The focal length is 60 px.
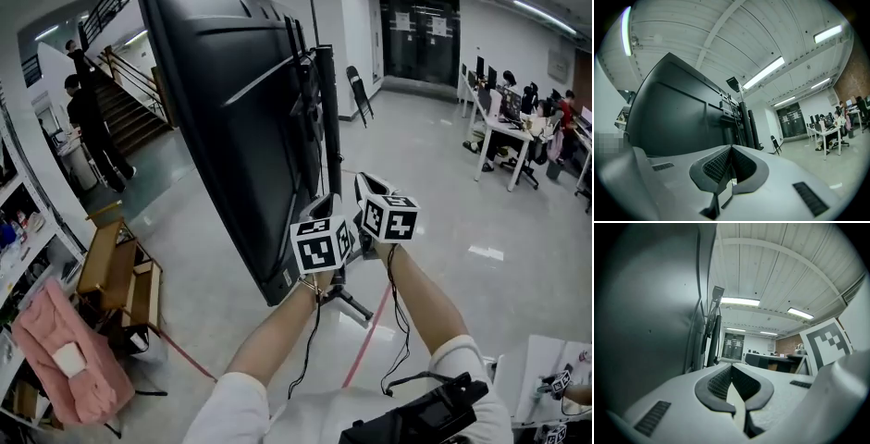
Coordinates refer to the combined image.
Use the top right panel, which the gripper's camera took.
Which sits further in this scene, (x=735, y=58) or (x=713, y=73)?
(x=713, y=73)

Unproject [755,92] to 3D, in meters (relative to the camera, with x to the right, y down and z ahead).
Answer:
(0.867, -0.774, 2.317)

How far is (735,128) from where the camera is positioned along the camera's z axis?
45.1cm

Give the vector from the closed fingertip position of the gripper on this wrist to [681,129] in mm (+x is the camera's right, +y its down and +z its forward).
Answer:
(-167, 4, 84)

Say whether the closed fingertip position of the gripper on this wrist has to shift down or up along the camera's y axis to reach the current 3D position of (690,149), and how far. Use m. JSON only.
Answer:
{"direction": "down", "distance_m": 0.077}

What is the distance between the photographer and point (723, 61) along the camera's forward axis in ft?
4.347

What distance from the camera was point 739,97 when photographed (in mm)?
3001

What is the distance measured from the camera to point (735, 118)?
369 millimetres

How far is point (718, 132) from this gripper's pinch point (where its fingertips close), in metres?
0.255

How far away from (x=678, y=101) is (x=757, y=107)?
12.070 feet

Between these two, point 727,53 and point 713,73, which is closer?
point 727,53

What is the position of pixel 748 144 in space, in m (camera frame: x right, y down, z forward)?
(0.108, 0.208, 0.394)

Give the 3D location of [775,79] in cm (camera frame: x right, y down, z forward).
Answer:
(140.1, -106.1, 173.3)

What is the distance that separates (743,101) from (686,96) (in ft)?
1.638

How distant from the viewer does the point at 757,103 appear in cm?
354.3

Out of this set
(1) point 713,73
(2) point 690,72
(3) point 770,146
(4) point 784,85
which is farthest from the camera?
(3) point 770,146

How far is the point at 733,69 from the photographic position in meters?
1.572

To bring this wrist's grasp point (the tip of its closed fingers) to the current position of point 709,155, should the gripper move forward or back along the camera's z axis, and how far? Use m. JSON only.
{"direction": "back", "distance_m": 0.039}

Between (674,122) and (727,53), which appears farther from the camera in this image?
(727,53)

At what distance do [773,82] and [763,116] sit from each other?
1.718 m

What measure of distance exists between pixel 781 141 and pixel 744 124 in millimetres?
4946

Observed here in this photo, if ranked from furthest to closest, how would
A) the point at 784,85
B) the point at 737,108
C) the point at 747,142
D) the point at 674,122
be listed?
the point at 784,85 > the point at 737,108 > the point at 747,142 > the point at 674,122

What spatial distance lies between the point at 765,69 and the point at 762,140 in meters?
3.060

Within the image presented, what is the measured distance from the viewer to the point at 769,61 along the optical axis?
1.320 meters

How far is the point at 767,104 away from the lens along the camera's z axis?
12.522 ft

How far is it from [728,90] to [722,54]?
1.372m

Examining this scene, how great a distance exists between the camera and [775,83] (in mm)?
2168
